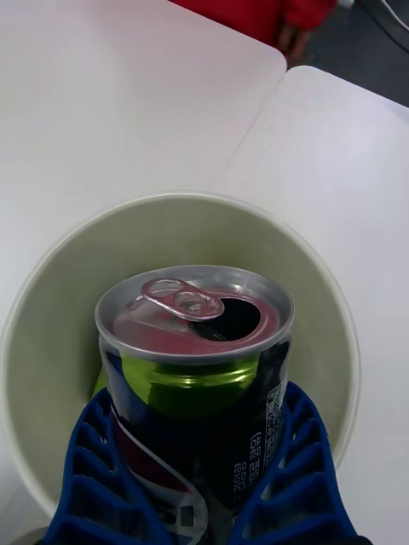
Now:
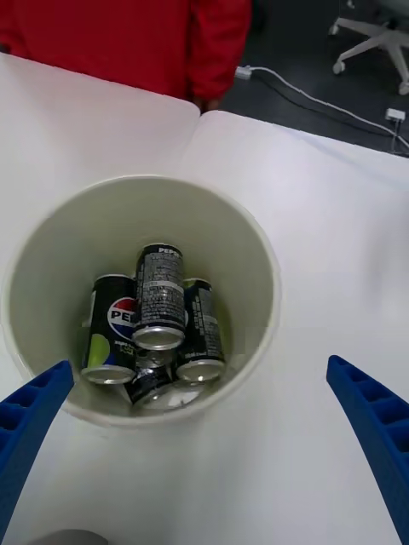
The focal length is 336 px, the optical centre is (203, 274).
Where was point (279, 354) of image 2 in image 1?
hidden
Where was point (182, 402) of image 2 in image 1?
hidden
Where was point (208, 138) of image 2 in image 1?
[288, 104]
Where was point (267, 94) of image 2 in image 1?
[365, 30]
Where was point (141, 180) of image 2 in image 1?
[196, 202]
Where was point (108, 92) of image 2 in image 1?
[177, 24]
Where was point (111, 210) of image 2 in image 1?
[151, 229]
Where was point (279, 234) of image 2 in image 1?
[351, 246]
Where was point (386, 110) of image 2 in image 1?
out of view
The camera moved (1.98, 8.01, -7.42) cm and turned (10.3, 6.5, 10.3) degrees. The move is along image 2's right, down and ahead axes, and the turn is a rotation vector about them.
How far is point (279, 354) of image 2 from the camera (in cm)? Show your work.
In image 1: hidden, so can't triangulate
Estimated depth ≈ 46.3 cm
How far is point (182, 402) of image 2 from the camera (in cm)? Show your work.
In image 1: hidden, so can't triangulate
Estimated depth ≈ 40.1 cm
